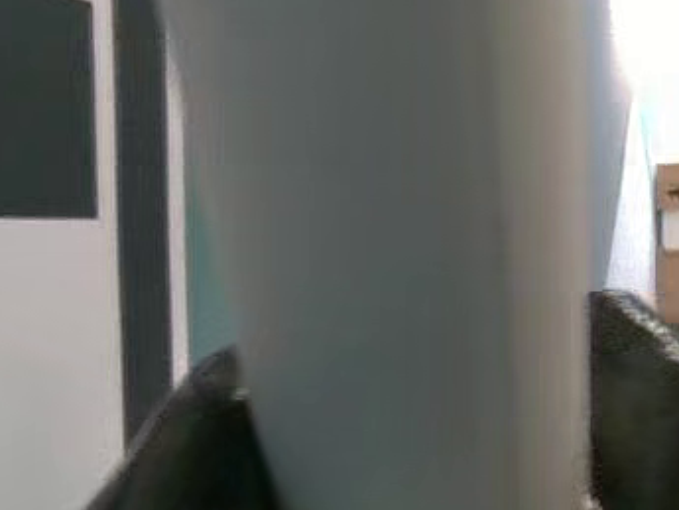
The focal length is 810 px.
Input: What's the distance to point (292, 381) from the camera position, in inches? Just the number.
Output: 2.6
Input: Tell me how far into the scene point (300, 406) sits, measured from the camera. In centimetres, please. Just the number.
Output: 6.5
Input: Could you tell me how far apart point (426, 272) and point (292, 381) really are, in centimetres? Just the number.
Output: 1.5
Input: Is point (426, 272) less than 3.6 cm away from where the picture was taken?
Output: No.
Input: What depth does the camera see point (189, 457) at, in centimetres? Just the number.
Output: 6.5
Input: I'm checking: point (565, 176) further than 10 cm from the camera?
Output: No.
